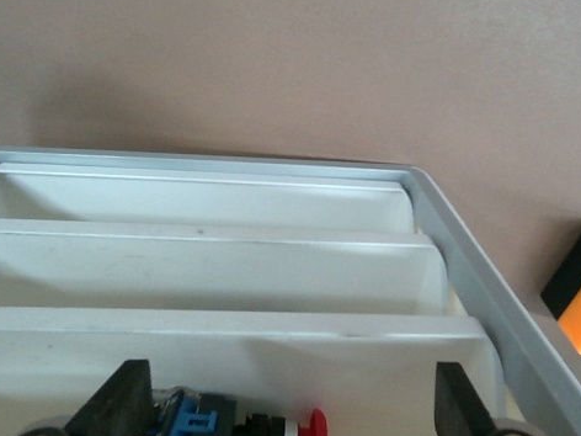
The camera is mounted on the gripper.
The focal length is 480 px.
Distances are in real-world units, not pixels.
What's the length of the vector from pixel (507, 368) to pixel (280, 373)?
8.9 cm
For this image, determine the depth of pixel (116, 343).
18.7 cm
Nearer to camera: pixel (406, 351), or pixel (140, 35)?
pixel (406, 351)
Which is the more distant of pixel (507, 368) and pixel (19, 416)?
pixel (19, 416)
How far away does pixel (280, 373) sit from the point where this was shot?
19.9 cm
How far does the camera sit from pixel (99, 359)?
19.2 cm
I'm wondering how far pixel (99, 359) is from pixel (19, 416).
5.0 cm
